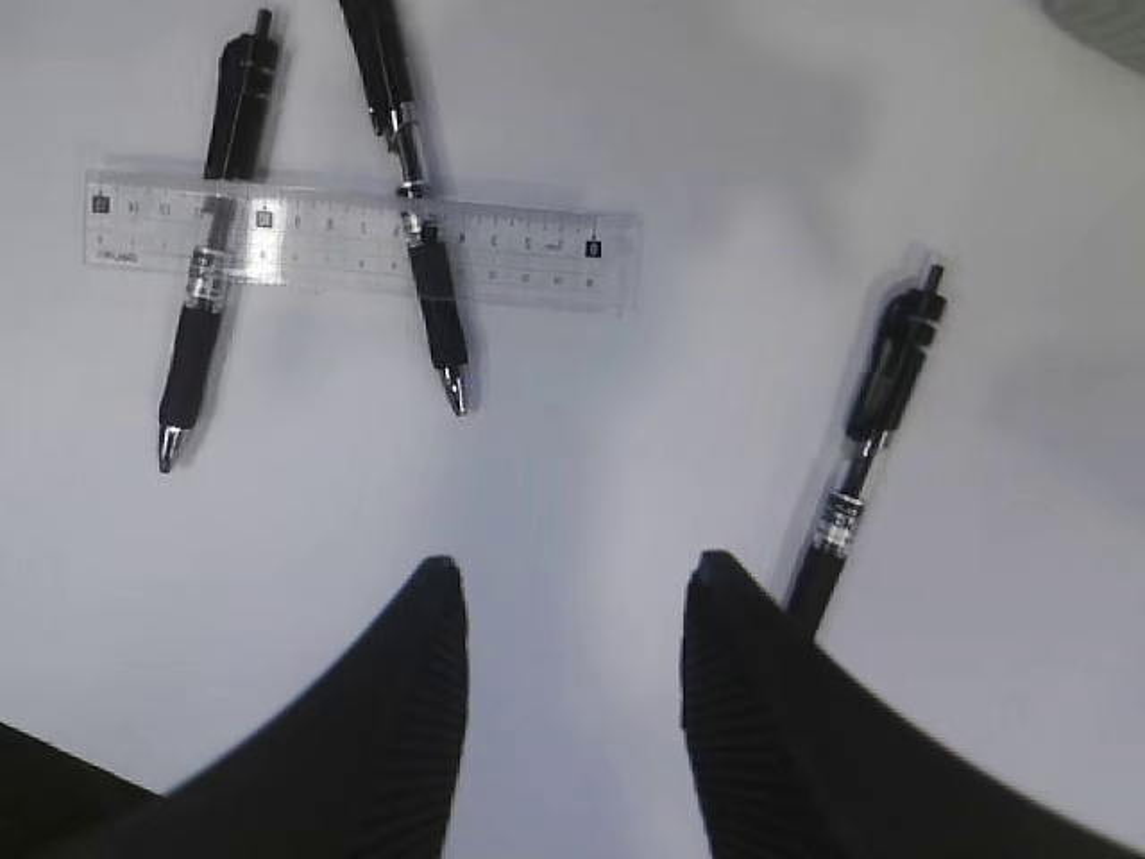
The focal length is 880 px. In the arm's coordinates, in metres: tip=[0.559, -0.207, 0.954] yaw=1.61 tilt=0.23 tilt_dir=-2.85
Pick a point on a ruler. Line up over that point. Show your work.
Ruler: pixel (360, 238)
Going straight down, the gripper lands at: (587, 374)
Error right in the image ≈ -0.069 m
Error up in the image ≈ 0.042 m
Image right, in the arm's axes = (cos(yaw), sin(yaw)) = (cos(1.61), sin(1.61)) = (-0.039, 0.999)
Image up, in the arm's axes = (-sin(yaw), cos(yaw)) = (-0.999, -0.039)
Move = error right × image right + error up × image up = -0.069 × (-0.039, 0.999) + 0.042 × (-0.999, -0.039) = (-0.039, -0.071) m
Goal = tip + move = (0.559, -0.207) + (-0.039, -0.071) = (0.520, -0.278) m
Distance to move = √((-0.039)² + (-0.071)²) = 0.081 m
Lined up to begin with (within 0.02 m)? 0.081 ≥ 0.02, so no
